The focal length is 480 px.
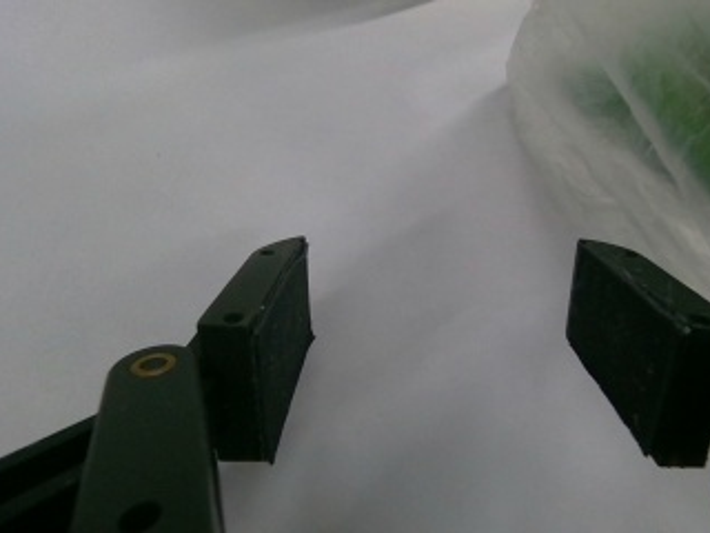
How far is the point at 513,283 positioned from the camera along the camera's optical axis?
0.14 m

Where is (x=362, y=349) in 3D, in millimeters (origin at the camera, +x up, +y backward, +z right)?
(-22, -126, 2)

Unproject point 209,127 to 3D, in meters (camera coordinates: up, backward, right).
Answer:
(0.040, -0.142, -0.042)

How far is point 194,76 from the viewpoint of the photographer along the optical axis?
5.84 inches

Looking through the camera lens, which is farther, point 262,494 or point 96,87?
point 96,87

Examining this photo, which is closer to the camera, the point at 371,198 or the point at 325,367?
the point at 325,367

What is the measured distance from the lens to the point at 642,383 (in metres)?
0.07

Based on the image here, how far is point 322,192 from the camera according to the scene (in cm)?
14.2

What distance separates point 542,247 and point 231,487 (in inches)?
4.43

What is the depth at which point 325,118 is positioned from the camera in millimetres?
153

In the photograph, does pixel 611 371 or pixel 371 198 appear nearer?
pixel 611 371

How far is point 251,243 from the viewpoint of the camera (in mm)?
131

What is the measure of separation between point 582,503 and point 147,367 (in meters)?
0.12

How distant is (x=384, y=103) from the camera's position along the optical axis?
0.528ft

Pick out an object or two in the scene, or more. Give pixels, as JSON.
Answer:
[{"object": "bag", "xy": [702, 134]}]

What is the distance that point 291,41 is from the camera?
0.533 feet

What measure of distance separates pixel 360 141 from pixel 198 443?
0.12 metres

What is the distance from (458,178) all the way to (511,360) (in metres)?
0.06
